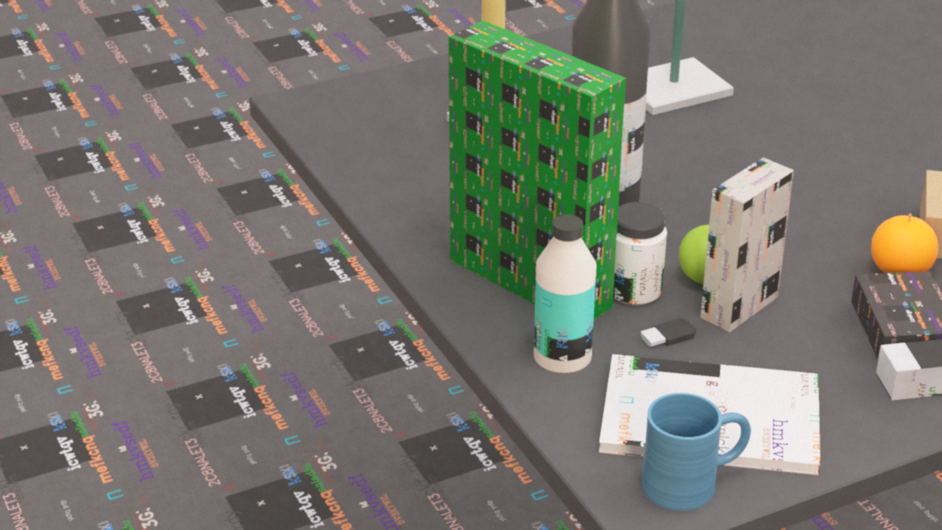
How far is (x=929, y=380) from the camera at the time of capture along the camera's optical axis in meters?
1.67

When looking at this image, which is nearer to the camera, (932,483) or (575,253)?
(575,253)

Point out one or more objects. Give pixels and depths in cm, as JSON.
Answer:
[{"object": "mug", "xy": [686, 459], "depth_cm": 151.1}]

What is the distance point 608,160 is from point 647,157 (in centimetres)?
40.2

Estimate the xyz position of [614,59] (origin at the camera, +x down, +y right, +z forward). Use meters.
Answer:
(-0.227, 0.159, 1.843)

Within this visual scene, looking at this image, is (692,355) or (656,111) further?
(656,111)

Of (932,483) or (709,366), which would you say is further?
(932,483)

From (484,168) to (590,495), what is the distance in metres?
0.40

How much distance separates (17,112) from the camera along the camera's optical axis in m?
3.69

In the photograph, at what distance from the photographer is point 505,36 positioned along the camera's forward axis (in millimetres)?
1736

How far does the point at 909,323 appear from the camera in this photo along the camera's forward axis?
5.671 feet

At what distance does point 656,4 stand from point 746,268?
8.220 ft

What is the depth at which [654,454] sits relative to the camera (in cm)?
152.6

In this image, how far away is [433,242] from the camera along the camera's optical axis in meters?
1.92

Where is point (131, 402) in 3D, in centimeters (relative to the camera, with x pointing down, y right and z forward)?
(23.4, -57.9, 283.6)

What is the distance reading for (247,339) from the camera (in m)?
2.98

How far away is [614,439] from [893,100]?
32.73 inches

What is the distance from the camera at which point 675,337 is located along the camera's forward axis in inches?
69.10
